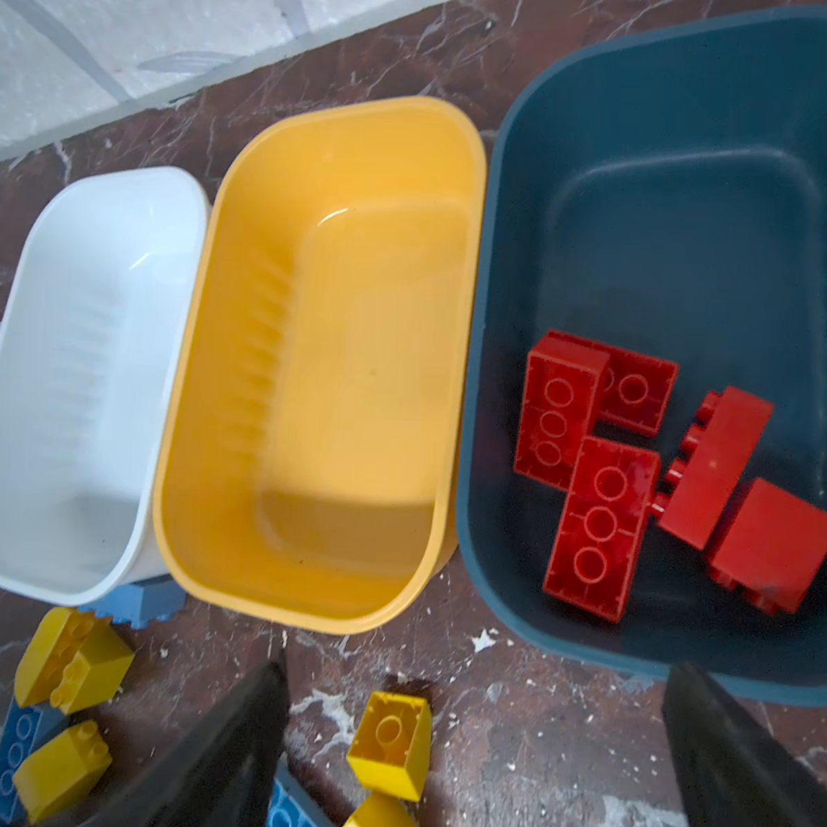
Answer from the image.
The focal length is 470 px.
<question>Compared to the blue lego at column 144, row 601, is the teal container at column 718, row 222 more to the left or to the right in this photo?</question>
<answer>right</answer>
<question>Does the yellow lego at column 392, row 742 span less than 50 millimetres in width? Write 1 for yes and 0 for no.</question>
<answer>1</answer>
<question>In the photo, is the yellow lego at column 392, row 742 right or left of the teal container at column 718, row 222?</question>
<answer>left</answer>
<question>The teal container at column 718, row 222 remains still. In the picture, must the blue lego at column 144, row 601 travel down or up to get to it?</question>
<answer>up</answer>
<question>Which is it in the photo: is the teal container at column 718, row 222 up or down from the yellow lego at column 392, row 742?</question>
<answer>up</answer>
